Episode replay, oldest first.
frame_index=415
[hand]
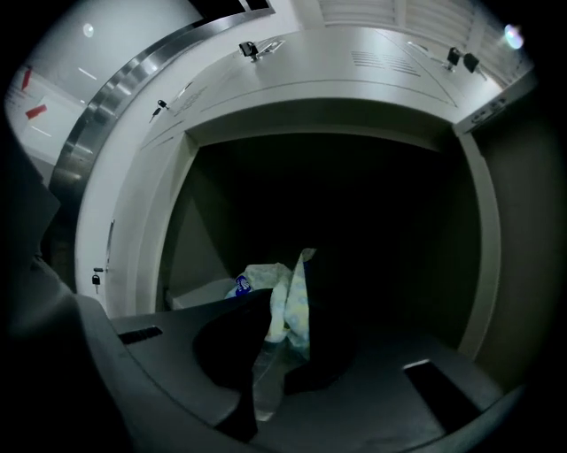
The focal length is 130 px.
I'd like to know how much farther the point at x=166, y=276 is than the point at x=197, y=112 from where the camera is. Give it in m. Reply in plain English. The point at x=166, y=276 is 0.026 m farther back.
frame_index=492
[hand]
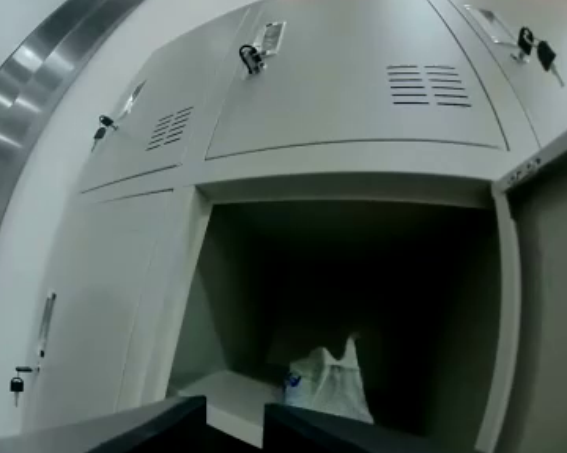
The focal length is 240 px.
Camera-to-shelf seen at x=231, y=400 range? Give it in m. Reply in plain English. 0.211 m.
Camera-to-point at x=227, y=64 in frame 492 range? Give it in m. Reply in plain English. It's roughly 0.316 m from the lens.
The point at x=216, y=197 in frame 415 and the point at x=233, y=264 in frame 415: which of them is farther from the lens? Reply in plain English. That's the point at x=233, y=264 in frame 415.
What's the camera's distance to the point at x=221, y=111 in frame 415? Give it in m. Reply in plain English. Its depth is about 0.100 m.
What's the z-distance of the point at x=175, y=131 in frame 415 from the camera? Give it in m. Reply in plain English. Estimated at 0.133 m.
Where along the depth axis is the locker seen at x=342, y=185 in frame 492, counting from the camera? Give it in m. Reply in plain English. Looks like 0.188 m.
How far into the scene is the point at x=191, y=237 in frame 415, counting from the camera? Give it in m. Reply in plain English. Estimated at 0.187 m.
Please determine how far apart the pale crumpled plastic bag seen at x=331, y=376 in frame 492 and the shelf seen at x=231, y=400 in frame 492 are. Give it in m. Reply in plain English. Around 0.115 m.
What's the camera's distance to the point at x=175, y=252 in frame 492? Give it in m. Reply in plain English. Close to 0.200 m.
